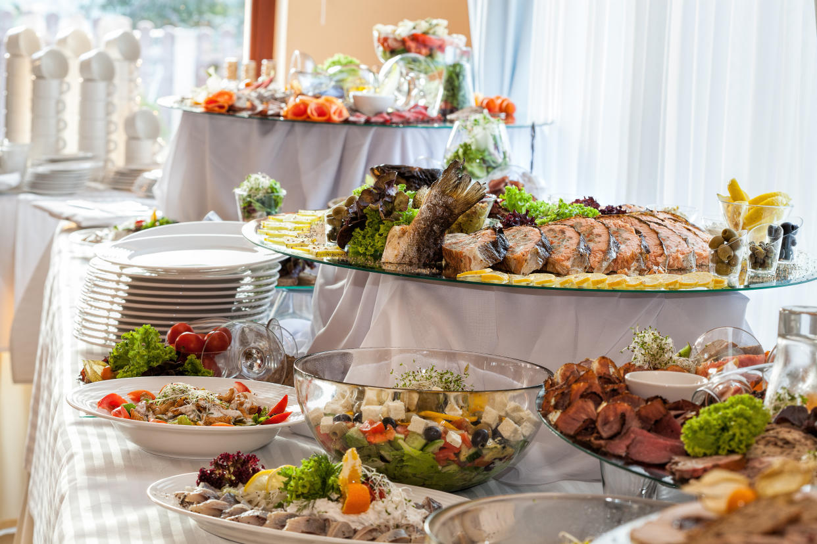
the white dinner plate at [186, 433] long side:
0.3 m
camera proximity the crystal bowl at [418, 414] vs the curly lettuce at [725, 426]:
the curly lettuce
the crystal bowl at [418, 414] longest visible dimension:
0.3 m
